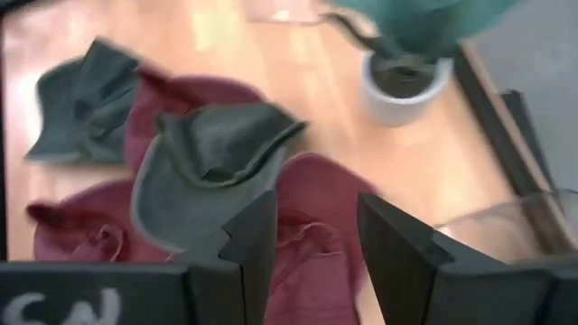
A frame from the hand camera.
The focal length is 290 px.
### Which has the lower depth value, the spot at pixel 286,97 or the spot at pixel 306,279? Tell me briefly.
Closer: the spot at pixel 306,279

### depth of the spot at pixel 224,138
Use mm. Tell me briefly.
Estimated at 362 mm.

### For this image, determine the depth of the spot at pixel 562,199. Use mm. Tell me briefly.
About 318 mm from the camera.

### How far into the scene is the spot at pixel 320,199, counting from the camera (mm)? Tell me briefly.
376 mm.

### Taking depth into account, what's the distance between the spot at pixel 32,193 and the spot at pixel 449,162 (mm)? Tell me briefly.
It's about 633 mm.

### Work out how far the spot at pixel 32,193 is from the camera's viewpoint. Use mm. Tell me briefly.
Somewhere near 475 mm.

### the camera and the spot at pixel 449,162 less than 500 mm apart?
Yes.

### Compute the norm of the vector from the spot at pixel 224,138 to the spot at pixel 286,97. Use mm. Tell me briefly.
They're about 121 mm apart.

